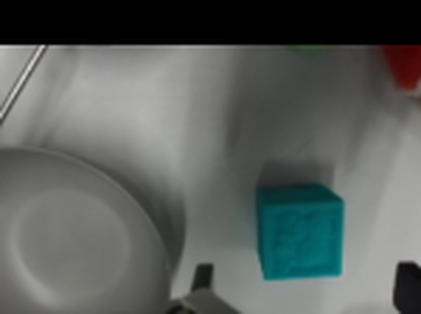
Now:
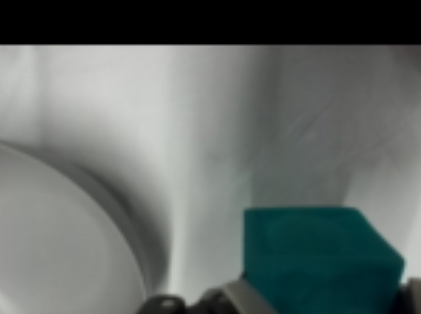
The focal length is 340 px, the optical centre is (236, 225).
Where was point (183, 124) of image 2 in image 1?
[200, 142]
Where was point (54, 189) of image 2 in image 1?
[91, 191]
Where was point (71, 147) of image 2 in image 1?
[107, 157]
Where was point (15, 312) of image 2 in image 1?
[48, 295]
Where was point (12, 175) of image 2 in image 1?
[57, 179]
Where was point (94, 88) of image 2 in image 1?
[129, 111]
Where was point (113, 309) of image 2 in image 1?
[134, 293]
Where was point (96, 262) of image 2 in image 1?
[121, 253]
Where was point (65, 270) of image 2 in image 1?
[94, 259]
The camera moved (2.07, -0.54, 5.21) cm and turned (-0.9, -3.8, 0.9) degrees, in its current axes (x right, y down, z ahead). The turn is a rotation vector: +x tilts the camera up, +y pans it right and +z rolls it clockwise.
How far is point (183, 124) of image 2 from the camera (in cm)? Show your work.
Match in image 1: (200, 142)
Lens distortion: small
Corrected for the turn = (200, 142) rotated by (0.9, 3.8, -0.9) degrees = (221, 137)
Parallax in x = 221 − 183 = 38 px
Pixels from centre = 221 − 236 = -15 px
Depth = (focal length × move right − pixels from centre × move ahead) ÷ parallax = (340 × 2.07 − (-15) × 5.21) ÷ 38 = (703.8 − (-78.15)) ÷ 38 = 781.95 ÷ 38 = 20.6 cm
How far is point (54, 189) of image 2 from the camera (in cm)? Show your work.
Match in image 1: (91, 191)
Lens distortion: small
Corrected for the turn = (91, 191) rotated by (0.9, 3.8, -0.9) degrees = (116, 189)
Parallax in x = 116 − 54 = 62 px
Pixels from centre = 116 − 236 = -120 px
Depth = (focal length × move right − pixels from centre × move ahead) ÷ parallax = (340 × 2.07 − (-120) × 5.21) ÷ 62 = (703.8 − (-625.2)) ÷ 62 = 1329 ÷ 62 = 21.4 cm
